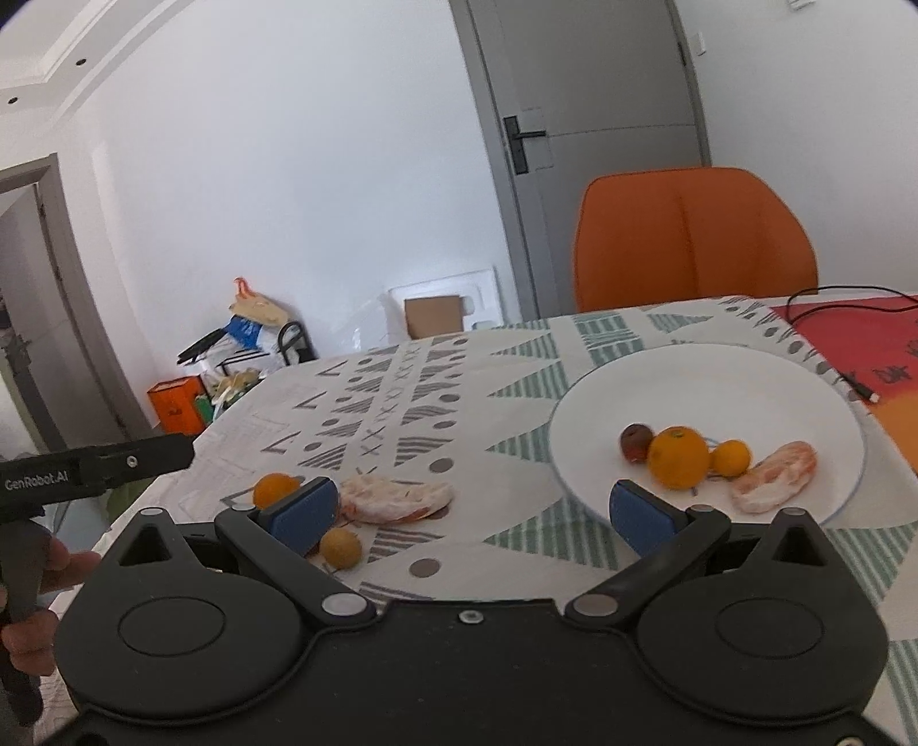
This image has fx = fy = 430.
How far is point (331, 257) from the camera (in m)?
1.75
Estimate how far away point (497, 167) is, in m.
1.50
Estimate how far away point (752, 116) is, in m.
0.92
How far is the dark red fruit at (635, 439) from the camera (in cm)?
27.3
